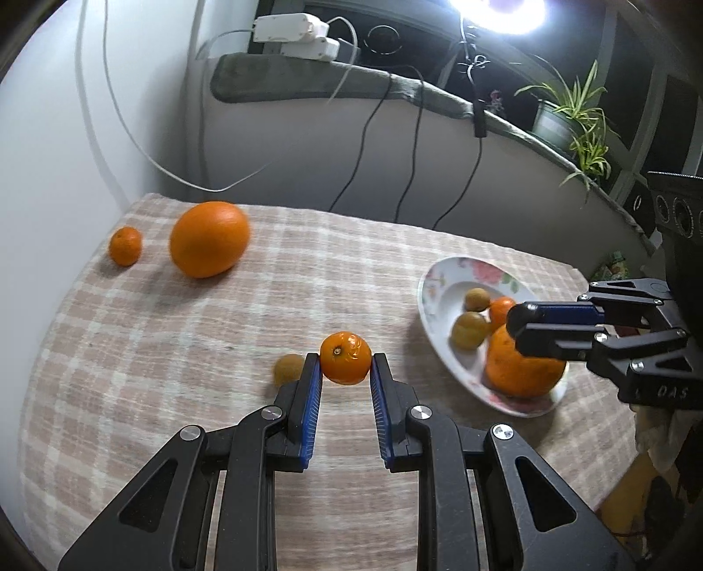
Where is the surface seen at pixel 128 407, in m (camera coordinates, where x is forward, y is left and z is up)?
(0.123, 0.144, -0.077)

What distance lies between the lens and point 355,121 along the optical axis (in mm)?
364

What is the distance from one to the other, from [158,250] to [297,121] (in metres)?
0.288

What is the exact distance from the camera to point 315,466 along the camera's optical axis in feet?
0.445

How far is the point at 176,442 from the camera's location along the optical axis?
0.059 meters

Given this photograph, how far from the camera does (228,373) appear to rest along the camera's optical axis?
0.543ft

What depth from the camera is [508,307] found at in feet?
0.723

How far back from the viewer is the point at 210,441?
0.067 meters

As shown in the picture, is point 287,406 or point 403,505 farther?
point 403,505

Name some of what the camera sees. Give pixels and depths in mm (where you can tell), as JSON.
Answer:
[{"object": "small tangerine", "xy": [125, 245], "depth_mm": 191}, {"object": "plate", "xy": [439, 281], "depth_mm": 242}, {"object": "potted plant", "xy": [567, 114]}, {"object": "brown fruit", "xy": [288, 369], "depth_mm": 158}]

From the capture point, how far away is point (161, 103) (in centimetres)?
24.7

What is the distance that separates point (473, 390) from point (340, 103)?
1.354 feet

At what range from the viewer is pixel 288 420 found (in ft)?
0.249

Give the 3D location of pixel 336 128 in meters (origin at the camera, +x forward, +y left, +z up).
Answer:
(0.373, 0.016, 0.259)

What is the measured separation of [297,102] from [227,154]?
0.151m

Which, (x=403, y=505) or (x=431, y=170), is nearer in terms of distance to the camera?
(x=403, y=505)

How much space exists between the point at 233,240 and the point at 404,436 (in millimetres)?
194
